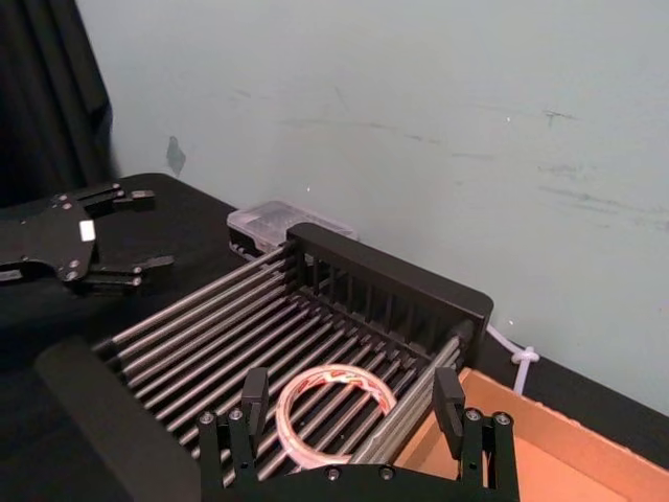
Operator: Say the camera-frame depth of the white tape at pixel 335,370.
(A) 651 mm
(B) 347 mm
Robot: B
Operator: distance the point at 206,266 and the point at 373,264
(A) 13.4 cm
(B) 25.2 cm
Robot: B
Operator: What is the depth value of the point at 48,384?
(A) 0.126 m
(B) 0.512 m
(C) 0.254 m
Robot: C
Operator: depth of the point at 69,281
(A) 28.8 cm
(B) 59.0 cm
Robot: A
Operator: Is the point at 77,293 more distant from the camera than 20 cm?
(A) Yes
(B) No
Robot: A
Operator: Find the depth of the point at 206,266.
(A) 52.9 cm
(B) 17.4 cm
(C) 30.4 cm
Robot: A
